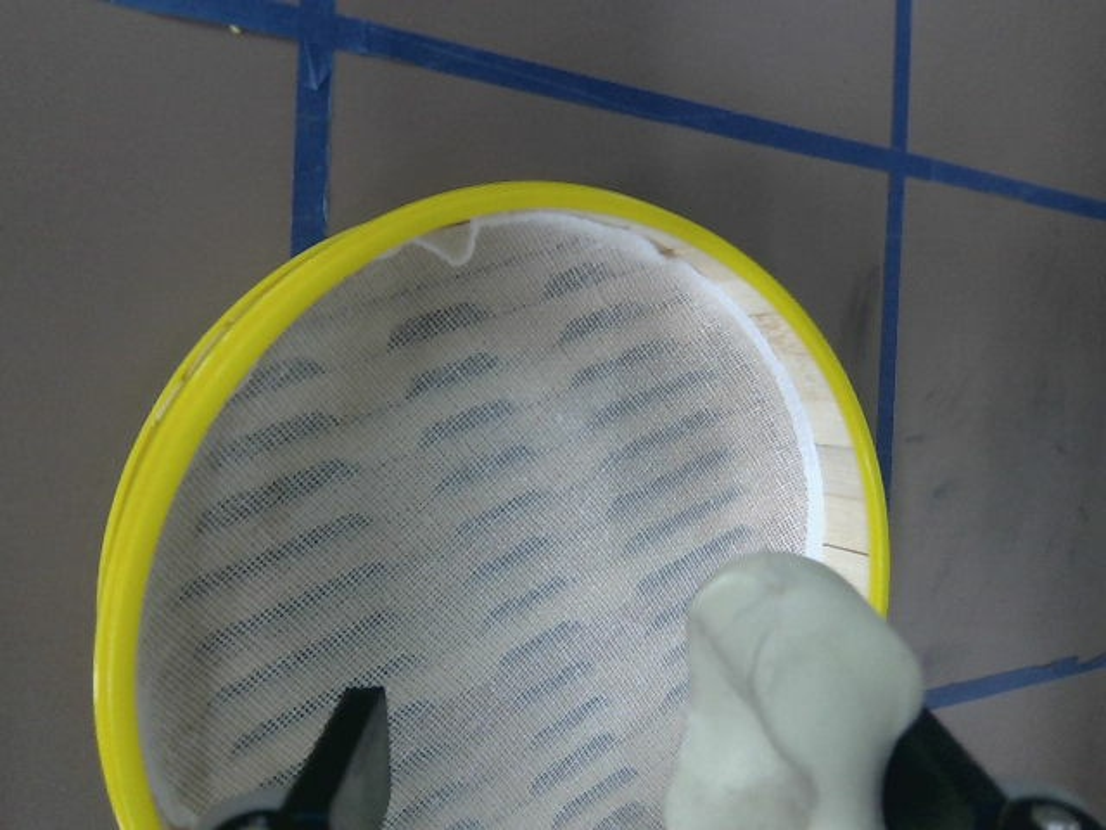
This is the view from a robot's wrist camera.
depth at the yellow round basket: 0.24 m.
